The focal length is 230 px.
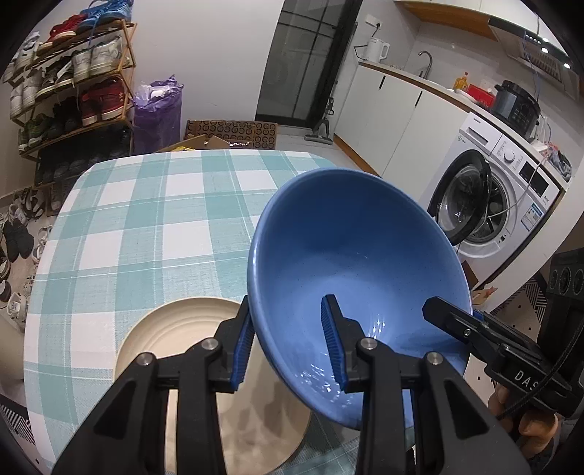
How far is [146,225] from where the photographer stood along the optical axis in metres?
0.310

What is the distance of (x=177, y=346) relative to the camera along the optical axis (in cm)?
20.4

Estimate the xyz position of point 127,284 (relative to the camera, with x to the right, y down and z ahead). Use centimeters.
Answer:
(-21.8, 5.6, 23.9)

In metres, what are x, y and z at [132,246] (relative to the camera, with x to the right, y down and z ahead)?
(-0.239, 0.006, 0.278)

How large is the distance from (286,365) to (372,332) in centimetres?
11.9

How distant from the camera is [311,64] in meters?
1.407

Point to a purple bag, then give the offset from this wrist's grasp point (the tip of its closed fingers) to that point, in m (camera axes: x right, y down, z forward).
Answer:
(157,110), offset (-0.458, -0.490, 0.442)

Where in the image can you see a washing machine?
(493, 197)

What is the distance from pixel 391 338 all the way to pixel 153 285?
279mm

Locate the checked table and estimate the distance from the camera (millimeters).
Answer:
(146,219), 317 millimeters

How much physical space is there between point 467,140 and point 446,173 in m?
0.213

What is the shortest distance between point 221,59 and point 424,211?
1.107 metres

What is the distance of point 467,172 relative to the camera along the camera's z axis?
0.752 meters

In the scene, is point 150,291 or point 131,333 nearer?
point 131,333

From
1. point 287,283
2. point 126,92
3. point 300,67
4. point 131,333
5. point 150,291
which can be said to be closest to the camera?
point 287,283

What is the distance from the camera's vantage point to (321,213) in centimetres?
16.5

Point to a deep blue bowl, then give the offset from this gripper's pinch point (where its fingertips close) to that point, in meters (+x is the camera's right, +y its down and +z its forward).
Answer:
(347, 238), offset (0.048, -0.038, 0.056)

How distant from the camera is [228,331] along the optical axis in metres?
0.087

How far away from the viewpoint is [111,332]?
0.190 meters

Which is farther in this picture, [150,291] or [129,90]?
[129,90]

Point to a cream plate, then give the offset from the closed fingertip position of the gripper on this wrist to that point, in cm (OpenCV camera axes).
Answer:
[175, 329], offset (-12.8, 6.2, 8.3)

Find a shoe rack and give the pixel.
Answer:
(73, 80)

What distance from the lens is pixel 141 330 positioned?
0.185 meters
